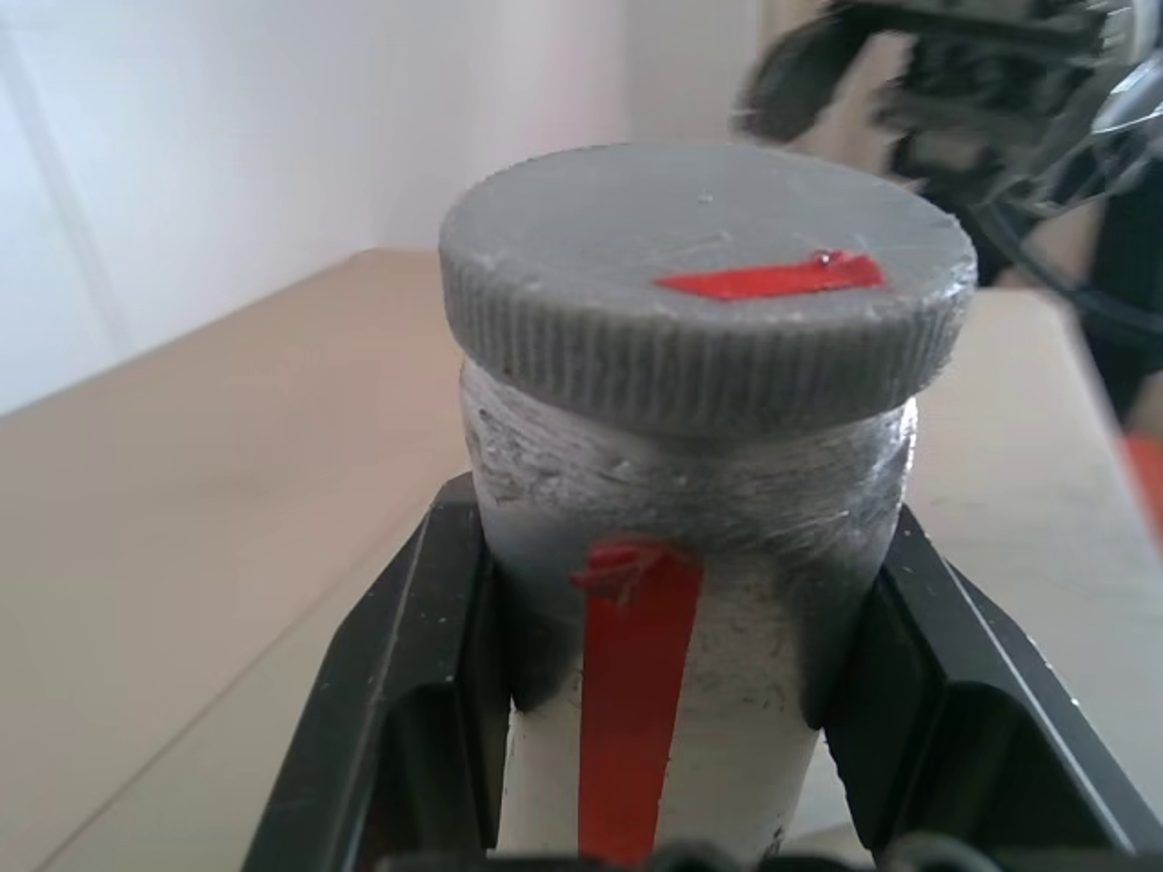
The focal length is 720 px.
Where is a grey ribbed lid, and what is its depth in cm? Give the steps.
Pixel: (555, 249)
Endpoints: (446, 288), (971, 288)
Apparent span = 971 - 446 = 525 px
True span: about 4.2 cm
Distance = focal length * true span / apparent span = 720 * 4.2 / 525 = 5.8 cm
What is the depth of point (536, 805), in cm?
8.6
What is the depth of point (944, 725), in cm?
6.1
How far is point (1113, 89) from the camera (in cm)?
16.9
